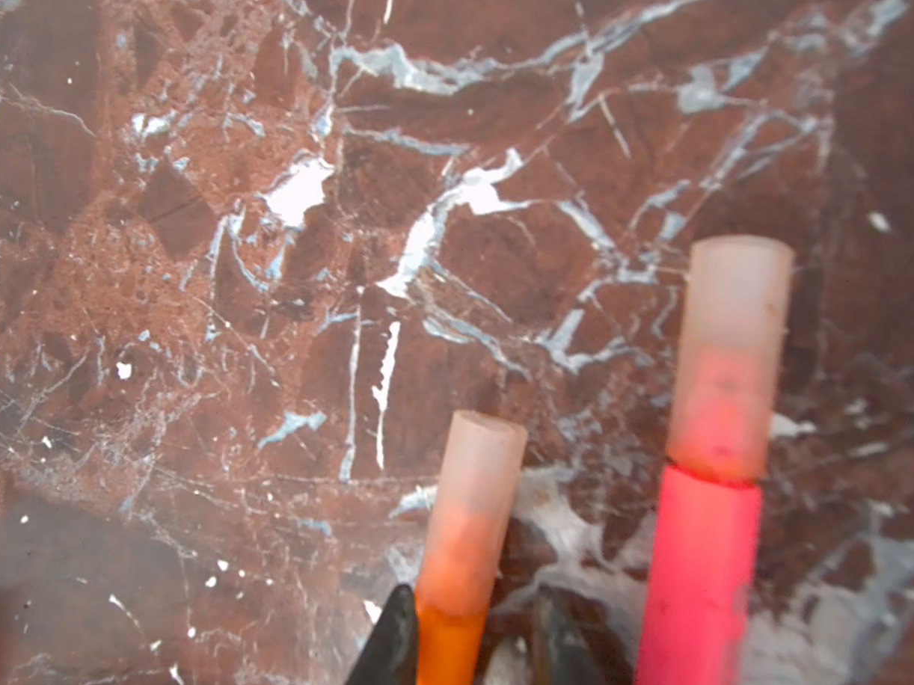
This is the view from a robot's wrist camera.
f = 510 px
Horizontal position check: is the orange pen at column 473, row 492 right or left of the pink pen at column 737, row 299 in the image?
left
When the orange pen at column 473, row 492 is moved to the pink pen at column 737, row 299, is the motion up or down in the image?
up
